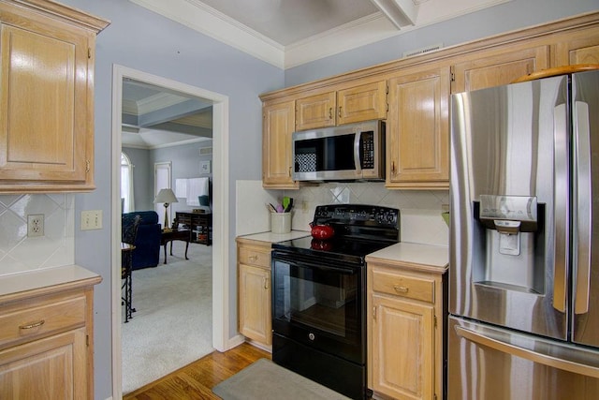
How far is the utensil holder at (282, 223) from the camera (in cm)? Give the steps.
Opposite edges: (270, 223), (291, 223)
Physical size ≈ 20.4 cm
Size in the image = 291 - 270 = 21 px
Focal length ≈ 320 px
Depth = focal length × physical size / size in the image = 320 × 20.4 / 21 = 310.9 cm
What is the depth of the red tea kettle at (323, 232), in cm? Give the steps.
Opposite edges: (310, 231), (334, 231)
Physical size ≈ 19.5 cm
Size in the image = 334 - 310 = 24 px
Depth = focal length × physical size / size in the image = 320 × 19.5 / 24 = 260.0 cm
